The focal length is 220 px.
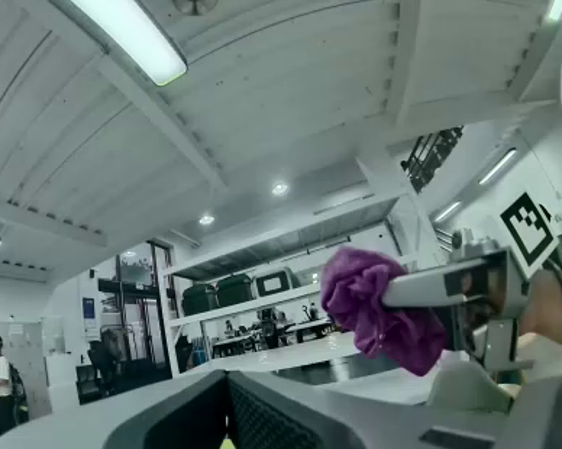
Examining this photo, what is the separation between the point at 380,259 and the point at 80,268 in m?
4.045

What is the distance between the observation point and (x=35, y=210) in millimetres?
1474

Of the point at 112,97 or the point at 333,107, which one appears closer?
the point at 112,97

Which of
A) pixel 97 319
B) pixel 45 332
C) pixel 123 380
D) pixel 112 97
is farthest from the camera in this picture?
pixel 97 319

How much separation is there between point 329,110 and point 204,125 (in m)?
1.157

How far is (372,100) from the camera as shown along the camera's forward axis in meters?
2.107

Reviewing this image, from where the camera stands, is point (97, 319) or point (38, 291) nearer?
point (38, 291)

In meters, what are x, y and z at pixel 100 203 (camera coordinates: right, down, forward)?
(-1.975, -0.325, 1.941)

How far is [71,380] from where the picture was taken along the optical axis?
186.6 centimetres

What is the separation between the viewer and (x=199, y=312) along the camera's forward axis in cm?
154.5

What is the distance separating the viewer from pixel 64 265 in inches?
99.71

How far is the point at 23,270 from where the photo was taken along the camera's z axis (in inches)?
80.87

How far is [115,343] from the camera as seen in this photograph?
3.405 metres

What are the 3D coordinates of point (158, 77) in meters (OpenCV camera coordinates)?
(-0.572, -0.801, 0.947)

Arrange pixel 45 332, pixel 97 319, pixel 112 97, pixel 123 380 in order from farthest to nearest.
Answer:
pixel 97 319 > pixel 45 332 > pixel 123 380 > pixel 112 97

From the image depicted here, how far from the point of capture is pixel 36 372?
4.589ft

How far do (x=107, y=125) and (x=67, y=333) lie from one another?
155.95 inches

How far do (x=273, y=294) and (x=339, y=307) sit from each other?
1.369 metres

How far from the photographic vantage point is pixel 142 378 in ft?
4.978

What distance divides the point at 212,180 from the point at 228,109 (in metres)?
0.697

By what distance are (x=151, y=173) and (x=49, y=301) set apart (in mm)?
3439

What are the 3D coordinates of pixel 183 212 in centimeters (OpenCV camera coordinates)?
(-111.6, -17.2, 238.8)
